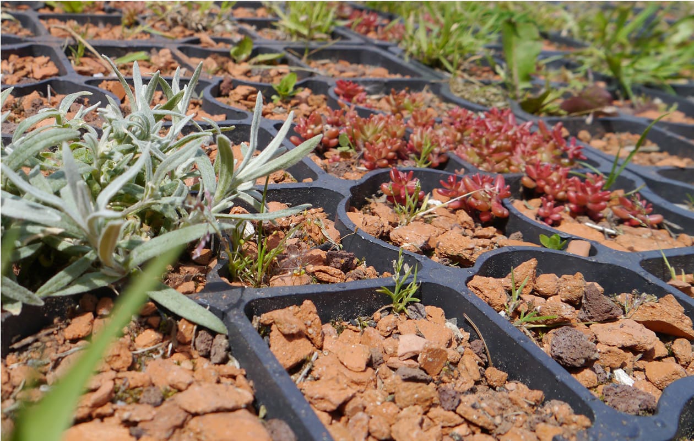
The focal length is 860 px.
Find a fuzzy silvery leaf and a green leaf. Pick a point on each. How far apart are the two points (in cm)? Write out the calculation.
Fuzzy silvery leaf: pixel (266, 214), depth: about 24.7 cm
Green leaf: pixel (167, 243), depth: about 23.2 cm
Gap across the image: about 2.7 cm
Depth gap = 24.7 - 23.2 = 1.5 cm
Straight-line distance = sqrt(gap across the image^2 + depth gap^2) = sqrt(2.7^2 + 1.5^2) = 3.1 cm
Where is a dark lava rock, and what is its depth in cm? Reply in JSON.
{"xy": [629, 399], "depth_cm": 25.0}
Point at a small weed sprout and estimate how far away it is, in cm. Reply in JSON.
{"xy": [400, 288], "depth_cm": 26.8}
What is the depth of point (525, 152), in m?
0.374
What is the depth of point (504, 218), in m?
0.340
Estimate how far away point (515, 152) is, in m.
0.375
